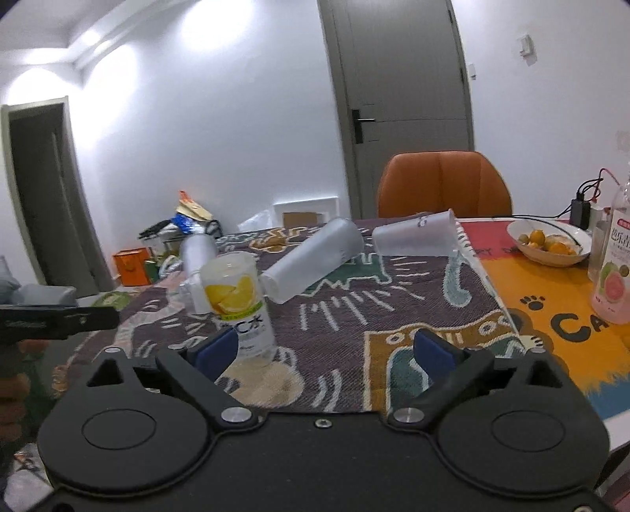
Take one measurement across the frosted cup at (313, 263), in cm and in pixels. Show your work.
True size ≈ 6.5 cm
Edges: (300, 243), (323, 277)
Apparent size = √((323 − 300)² + (277 − 243)²) = 41 px
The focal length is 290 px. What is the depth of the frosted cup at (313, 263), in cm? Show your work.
Distance = focal length × true size ÷ apparent size = 290 × 6.5 ÷ 41 = 46.0 cm
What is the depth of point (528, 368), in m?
0.067
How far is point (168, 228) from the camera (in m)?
1.965
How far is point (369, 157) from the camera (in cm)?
175.1
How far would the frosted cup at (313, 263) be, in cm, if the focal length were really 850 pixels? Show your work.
Distance = focal length × true size ÷ apparent size = 850 × 6.5 ÷ 41 = 134.8 cm
